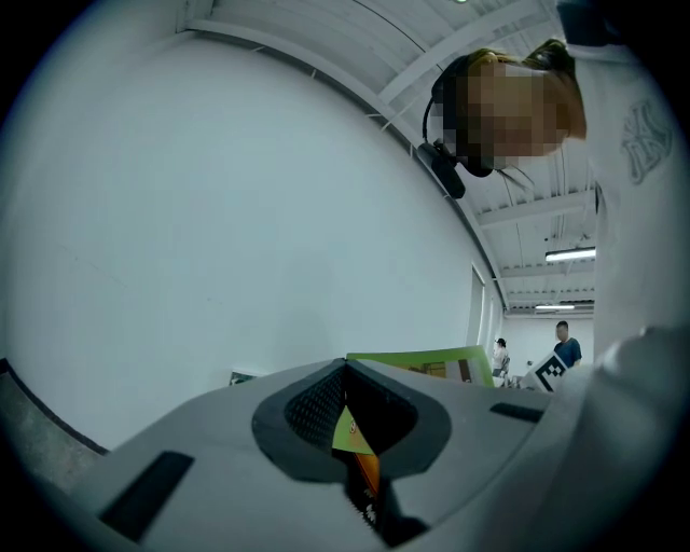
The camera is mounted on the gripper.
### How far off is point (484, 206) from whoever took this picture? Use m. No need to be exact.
1.7 m.

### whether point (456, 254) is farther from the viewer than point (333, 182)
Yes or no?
Yes.

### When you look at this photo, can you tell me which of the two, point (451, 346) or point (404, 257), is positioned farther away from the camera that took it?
Point (451, 346).

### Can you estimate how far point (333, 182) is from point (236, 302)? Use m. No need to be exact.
0.7 m.

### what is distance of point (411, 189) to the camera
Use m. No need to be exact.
1.2 m.

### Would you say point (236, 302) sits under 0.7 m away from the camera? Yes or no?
Yes.

